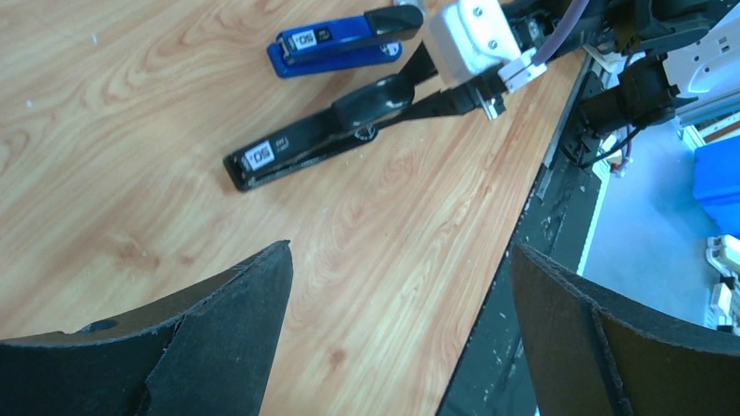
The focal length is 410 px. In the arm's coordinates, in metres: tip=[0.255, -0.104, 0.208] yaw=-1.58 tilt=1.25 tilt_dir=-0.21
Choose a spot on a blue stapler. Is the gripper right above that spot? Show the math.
Blue stapler: pixel (354, 41)
Where the gripper would land: (267, 292)
Gap right in the image ≈ 0.044 m
Gap up in the image ≈ 0.224 m
Image right, in the arm's axes = (cos(yaw), sin(yaw)) = (cos(-1.58), sin(-1.58)) = (-0.009, -1.000)
Image up, in the arm's axes = (-sin(yaw), cos(yaw)) = (1.000, -0.009)
Move = gap right * image right + gap up * image up = 0.044 * (-0.009, -1.000) + 0.224 * (1.000, -0.009) = (0.224, -0.046) m
Target = tip + move = (0.255, -0.104) + (0.224, -0.046) = (0.479, -0.150) m
Length of the move = sqrt(0.224^2 + (-0.046)^2) = 0.229 m
Lined up (within 0.02 m)? 0.229 >= 0.02, so no
